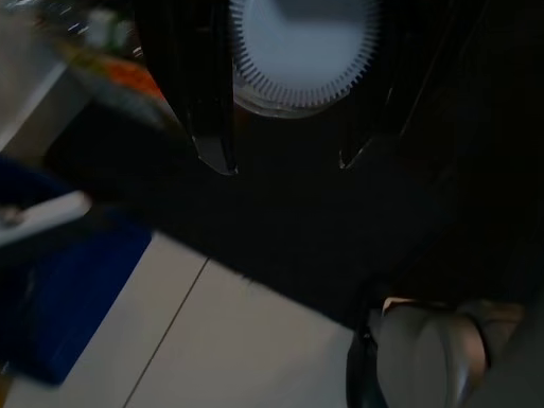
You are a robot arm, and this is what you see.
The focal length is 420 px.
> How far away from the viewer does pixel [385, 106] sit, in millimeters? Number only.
81
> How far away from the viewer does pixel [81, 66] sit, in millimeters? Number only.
656
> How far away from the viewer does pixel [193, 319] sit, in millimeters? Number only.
618
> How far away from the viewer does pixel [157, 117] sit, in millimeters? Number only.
694
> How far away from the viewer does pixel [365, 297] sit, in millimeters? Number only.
598
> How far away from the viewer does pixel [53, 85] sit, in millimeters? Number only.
709
